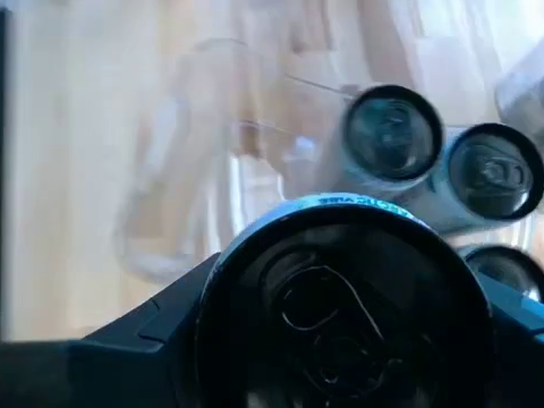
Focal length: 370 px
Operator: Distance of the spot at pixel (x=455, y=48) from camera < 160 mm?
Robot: no
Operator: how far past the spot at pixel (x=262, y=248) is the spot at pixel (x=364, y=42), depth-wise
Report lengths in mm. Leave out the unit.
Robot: 307
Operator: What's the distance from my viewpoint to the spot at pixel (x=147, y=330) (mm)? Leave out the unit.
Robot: 63
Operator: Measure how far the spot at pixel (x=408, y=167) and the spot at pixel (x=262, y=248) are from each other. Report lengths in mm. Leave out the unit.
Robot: 137
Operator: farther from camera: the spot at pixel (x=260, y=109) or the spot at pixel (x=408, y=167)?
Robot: spot at pixel (x=260, y=109)
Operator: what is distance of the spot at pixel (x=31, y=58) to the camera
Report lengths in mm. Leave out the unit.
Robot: 368
